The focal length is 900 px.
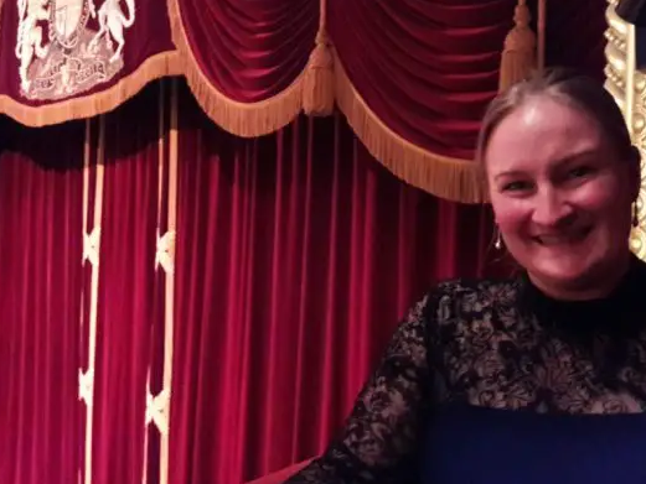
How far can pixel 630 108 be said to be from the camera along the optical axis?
62.3 inches

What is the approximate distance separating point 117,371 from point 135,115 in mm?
870

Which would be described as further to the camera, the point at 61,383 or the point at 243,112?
the point at 61,383

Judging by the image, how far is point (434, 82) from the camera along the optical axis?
1780 millimetres

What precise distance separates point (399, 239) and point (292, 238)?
369 millimetres

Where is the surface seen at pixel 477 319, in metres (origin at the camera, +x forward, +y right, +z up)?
(1.18, 0.20, -0.10)

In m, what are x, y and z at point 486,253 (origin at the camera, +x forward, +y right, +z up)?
(1.92, 0.35, -0.02)

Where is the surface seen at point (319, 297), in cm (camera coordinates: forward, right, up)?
(230, -1, -14)

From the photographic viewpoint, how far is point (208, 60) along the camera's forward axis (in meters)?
2.25

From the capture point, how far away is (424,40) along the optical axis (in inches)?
70.4

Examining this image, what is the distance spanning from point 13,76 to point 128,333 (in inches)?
38.9

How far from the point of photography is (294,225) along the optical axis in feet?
7.71

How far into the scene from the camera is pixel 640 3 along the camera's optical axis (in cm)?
138

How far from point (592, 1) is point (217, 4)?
0.98 meters

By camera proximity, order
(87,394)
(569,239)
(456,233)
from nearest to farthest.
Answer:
(569,239)
(456,233)
(87,394)

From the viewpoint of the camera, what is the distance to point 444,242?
2.01 m

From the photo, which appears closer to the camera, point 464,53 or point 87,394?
point 464,53

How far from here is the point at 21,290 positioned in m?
3.59

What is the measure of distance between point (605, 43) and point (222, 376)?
1452mm

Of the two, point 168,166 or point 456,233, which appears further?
point 168,166

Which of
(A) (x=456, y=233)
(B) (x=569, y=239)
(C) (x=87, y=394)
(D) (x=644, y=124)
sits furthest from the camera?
(C) (x=87, y=394)

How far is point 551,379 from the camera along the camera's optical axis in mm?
1090

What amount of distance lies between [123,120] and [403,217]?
4.55 feet
